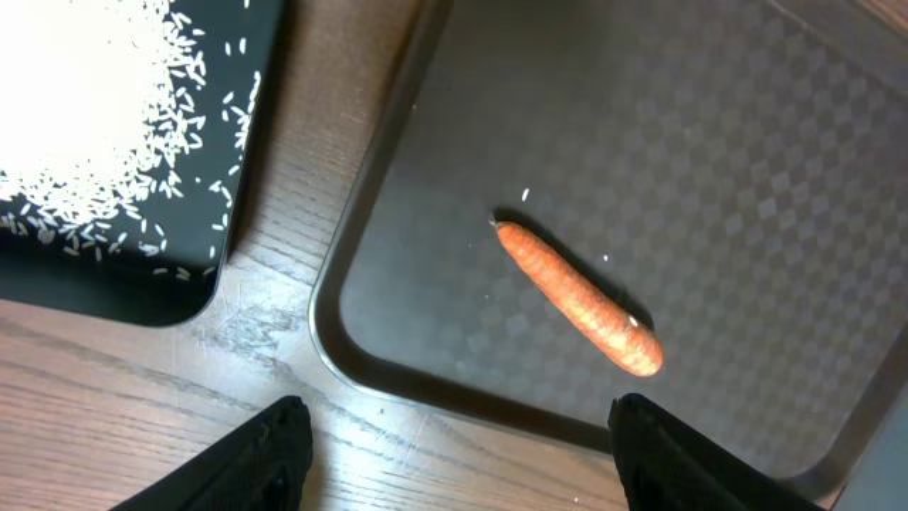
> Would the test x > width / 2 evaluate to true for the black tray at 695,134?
yes
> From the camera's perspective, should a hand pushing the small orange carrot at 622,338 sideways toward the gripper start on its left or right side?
right
